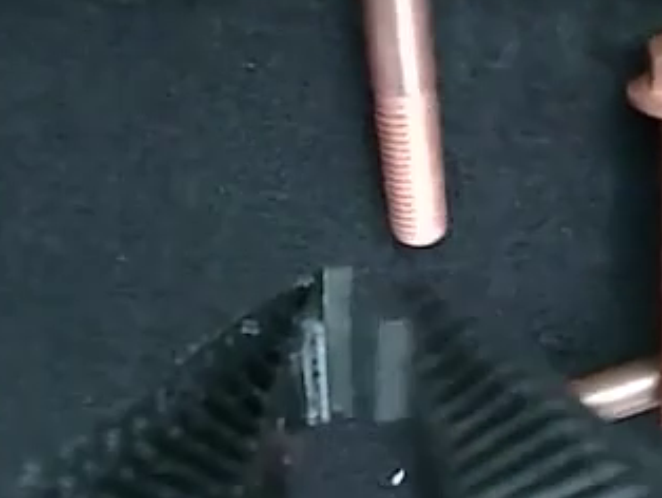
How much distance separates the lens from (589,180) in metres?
0.155

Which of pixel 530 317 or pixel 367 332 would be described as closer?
pixel 367 332

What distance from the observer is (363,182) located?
15.6cm

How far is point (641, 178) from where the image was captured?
15.5cm

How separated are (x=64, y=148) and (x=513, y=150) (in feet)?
0.231

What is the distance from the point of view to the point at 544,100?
0.149 metres

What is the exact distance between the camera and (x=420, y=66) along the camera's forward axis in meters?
0.141

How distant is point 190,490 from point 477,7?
8.3cm

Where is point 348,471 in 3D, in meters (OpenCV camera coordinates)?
(0.004, 0.042, 0.185)

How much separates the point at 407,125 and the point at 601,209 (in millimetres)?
38

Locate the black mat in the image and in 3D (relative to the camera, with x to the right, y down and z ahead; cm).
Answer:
(26,98), at (-4.5, -2.3, 14.8)

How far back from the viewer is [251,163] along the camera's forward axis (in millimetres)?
152

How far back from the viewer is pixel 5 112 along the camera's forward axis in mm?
149

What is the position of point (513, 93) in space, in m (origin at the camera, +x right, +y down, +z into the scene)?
(0.029, -0.024, 0.149)

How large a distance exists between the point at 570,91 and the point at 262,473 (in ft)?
0.260

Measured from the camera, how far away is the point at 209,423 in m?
0.103

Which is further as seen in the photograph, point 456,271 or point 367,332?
point 456,271
